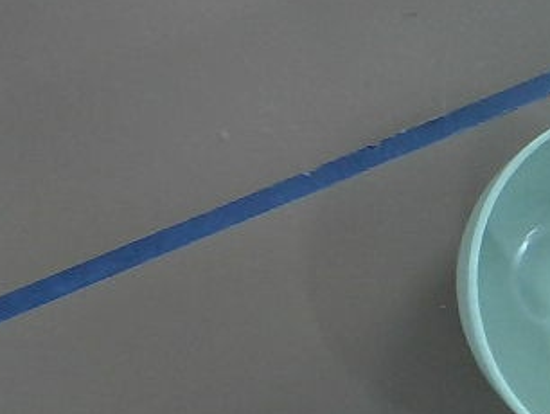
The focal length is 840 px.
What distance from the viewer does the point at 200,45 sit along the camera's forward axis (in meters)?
0.360

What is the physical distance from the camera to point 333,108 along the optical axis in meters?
0.368

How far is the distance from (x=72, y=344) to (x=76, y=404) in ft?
0.079

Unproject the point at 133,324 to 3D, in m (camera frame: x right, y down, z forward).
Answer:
(-0.059, 0.049, 0.347)

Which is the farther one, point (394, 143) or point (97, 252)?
point (394, 143)

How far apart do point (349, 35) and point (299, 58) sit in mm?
25

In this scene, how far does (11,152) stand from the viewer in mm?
343

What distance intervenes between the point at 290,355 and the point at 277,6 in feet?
0.496

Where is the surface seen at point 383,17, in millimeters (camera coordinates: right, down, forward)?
(48, -85, 375)

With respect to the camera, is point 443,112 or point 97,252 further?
point 443,112

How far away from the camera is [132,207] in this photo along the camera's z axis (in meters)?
0.350

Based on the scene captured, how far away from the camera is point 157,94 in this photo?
355mm

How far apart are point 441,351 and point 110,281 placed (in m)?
0.144

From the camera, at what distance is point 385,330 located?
0.365 m

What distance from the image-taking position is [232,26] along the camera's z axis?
0.363 m

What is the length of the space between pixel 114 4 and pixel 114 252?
10.7cm

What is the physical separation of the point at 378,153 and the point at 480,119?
0.162 feet

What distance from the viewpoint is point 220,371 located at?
1.153 feet

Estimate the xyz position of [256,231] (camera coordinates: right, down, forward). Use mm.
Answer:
(-8, 10, 358)

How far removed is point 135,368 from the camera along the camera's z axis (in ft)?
1.134

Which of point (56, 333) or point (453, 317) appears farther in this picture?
point (453, 317)
